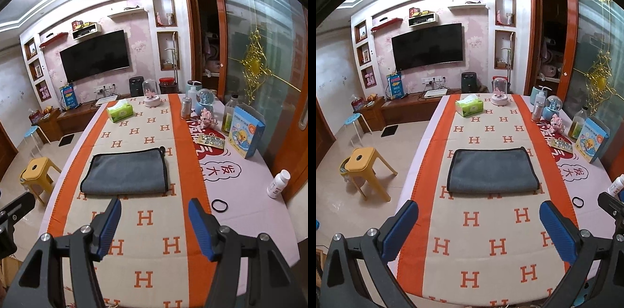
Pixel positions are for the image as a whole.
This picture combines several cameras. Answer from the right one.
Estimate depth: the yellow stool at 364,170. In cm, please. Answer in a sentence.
In camera coordinates, the yellow stool at 364,170 has a depth of 96.7cm.
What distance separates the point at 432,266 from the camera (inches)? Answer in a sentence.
The z-distance from the camera to the point at 432,266 is 11.2in.
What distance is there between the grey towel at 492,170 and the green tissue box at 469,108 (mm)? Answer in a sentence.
The distance from the grey towel at 492,170 to the green tissue box at 469,108 is 420mm.
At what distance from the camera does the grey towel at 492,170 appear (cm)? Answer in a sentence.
From the lens, the grey towel at 492,170 is about 48.7cm away.
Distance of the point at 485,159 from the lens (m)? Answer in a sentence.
The z-distance from the camera to the point at 485,159 is 0.532m.
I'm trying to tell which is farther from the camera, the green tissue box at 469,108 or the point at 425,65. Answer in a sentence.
Between the green tissue box at 469,108 and the point at 425,65, the object deeper in the scene is the point at 425,65.
